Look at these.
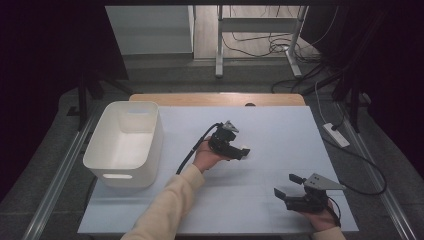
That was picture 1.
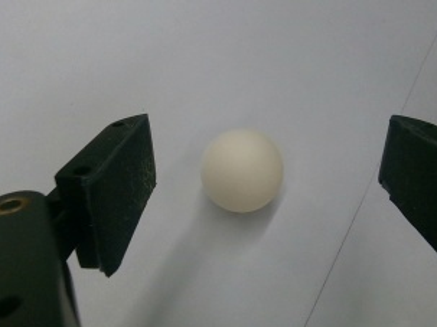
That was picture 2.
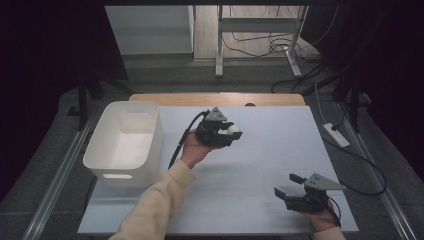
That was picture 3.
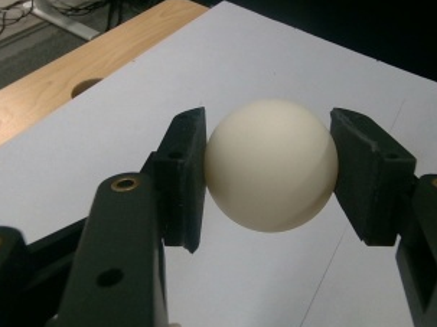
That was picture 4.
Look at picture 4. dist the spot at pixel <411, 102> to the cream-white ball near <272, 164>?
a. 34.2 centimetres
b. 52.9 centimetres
a
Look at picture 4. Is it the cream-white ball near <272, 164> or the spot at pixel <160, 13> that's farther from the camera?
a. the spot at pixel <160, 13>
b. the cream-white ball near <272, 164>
a
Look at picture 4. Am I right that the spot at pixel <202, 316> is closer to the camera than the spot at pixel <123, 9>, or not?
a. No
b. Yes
b
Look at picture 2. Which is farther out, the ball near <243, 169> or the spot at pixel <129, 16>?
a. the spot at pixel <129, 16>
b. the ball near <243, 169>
a
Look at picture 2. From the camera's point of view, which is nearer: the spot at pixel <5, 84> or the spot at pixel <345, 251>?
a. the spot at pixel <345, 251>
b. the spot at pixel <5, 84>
a
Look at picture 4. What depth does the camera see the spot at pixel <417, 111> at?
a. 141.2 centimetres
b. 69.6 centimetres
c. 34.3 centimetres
c
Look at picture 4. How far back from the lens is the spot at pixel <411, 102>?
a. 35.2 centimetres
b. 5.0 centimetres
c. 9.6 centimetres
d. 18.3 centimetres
a
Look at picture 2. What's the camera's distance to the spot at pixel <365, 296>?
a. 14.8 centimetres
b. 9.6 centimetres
a
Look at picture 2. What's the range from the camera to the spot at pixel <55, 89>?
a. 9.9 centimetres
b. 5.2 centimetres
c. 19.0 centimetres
c
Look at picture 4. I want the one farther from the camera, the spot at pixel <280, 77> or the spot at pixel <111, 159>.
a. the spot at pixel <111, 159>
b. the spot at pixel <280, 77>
b
